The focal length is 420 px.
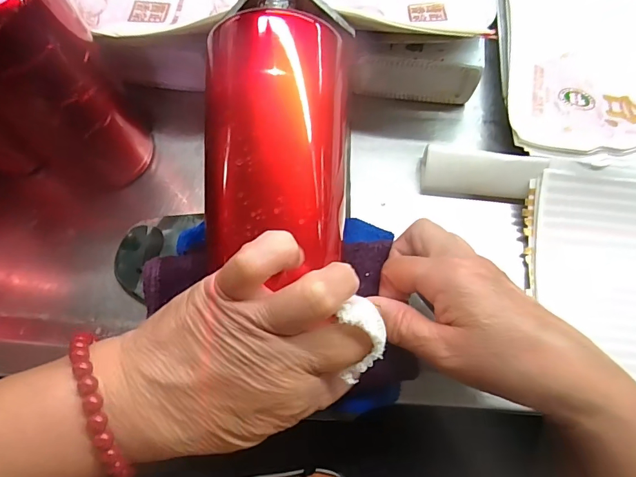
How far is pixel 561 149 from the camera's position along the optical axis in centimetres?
32.5

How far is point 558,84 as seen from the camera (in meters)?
0.362

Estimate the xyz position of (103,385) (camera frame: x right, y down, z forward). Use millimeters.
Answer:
(-91, 62, 180)

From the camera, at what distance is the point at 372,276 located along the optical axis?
265 millimetres

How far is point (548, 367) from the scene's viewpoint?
0.193m

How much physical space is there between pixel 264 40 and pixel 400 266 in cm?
15.0

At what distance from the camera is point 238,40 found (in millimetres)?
239

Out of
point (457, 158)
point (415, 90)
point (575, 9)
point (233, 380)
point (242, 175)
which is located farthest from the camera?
point (575, 9)

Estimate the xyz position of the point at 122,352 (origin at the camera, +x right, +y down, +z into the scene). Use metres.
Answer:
(-0.087, 0.051, 0.190)

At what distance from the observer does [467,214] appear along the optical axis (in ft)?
1.225

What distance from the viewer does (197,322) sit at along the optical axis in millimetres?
187

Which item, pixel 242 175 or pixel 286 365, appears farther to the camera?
pixel 242 175

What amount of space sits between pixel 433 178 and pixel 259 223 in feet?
0.611

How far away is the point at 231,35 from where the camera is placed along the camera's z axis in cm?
23.9

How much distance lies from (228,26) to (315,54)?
5.1 cm

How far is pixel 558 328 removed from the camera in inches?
8.03

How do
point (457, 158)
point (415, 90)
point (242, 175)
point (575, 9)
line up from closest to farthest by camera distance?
point (242, 175), point (457, 158), point (415, 90), point (575, 9)

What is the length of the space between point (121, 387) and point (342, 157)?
0.538 feet

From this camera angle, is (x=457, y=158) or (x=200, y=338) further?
(x=457, y=158)

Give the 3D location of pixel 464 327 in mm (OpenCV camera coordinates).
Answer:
(72, 44, 210)

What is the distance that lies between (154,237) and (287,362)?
0.199 meters

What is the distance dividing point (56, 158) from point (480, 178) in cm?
33.3

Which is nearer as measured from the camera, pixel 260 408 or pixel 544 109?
pixel 260 408
